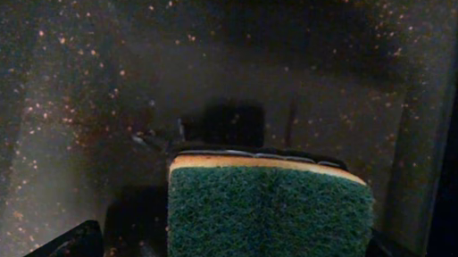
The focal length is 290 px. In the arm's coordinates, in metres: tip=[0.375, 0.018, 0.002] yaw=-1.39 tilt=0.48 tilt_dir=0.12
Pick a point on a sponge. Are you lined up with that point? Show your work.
Sponge: pixel (267, 224)
Spot straight below the gripper: (221, 238)
Gap right in the picture ~ 0.011 m
Gap up in the picture ~ 0.010 m
Picture right, in the arm's axes = (cos(yaw), sin(yaw)) = (cos(-1.39), sin(-1.39)) = (0.180, -0.984)
Picture up, in the arm's axes = (-sin(yaw), cos(yaw)) = (0.984, 0.180)
Move = gap right * picture right + gap up * picture up = 0.011 * (0.180, -0.984) + 0.010 * (0.984, 0.180) = (0.012, -0.009) m
New position = tip + move = (0.375, 0.018) + (0.012, -0.009) = (0.387, 0.009) m
Length of the move = sqrt(0.012**2 + (-0.009)**2) = 0.015 m
Lined up (within 0.02 m)? 0.015 < 0.02, so yes
